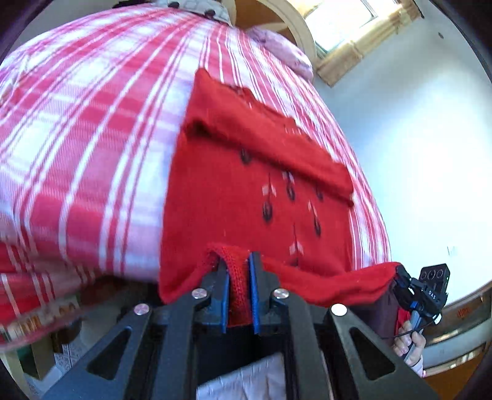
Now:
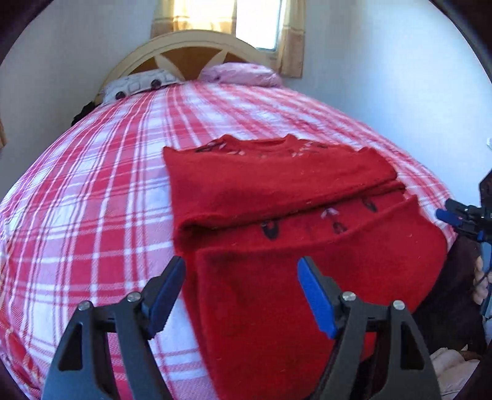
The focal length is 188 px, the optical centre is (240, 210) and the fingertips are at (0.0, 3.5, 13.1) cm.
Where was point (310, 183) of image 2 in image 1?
[285, 151]
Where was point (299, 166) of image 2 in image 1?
[284, 137]
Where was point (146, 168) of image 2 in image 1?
[176, 73]
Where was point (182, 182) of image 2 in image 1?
[203, 95]
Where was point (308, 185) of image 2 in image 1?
[283, 151]
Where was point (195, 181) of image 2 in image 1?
[213, 101]
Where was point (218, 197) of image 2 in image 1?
[224, 119]
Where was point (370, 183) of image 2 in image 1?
[327, 180]
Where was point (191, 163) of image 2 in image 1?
[214, 88]
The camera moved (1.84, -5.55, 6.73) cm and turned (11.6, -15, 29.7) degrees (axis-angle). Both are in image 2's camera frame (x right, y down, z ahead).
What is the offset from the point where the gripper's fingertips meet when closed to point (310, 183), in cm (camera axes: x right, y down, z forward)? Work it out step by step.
Same point in image 1: (285, 151)
Lens distortion: too large to triangulate
Estimated depth ~ 25.9 cm
Right of the camera ~ 10.2 cm
Down from the camera ~ -4.0 cm
From the fingertips = (right, down, depth) - fingertips = (10.2, -4.0, 25.9) - (0.0, 3.5, 13.1) = (10.2, -7.5, 12.8) cm
Would closing now pinch that exact spot? no
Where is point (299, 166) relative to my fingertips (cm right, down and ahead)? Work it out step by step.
Same point in image 1: (284, 137)
Lens distortion: too large to triangulate
Estimated depth ~ 29.9 cm
Right of the camera ~ 9.8 cm
Down from the camera ~ -7.4 cm
From the fingertips = (right, down, depth) - fingertips = (9.8, -7.4, 29.9) - (0.0, 3.5, 13.1) = (9.8, -10.9, 16.8) cm
Would closing now pinch that exact spot? no
